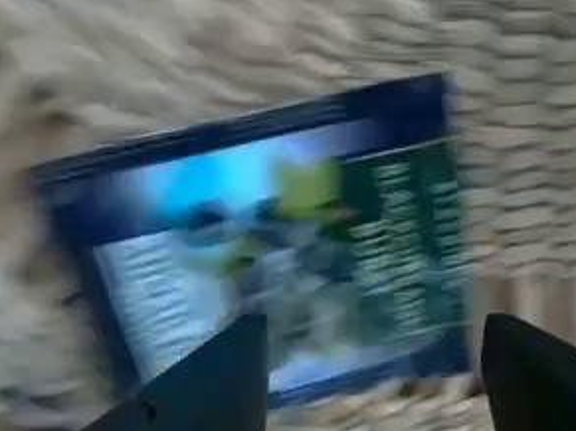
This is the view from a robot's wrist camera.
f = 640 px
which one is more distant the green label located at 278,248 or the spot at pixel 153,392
The green label located at 278,248

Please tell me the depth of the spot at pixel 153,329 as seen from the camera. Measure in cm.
13.0 cm

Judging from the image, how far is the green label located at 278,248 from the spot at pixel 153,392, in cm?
5.6 cm

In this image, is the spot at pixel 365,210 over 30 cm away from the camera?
No

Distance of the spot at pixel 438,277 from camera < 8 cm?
No

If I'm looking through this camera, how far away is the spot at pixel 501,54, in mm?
114 mm

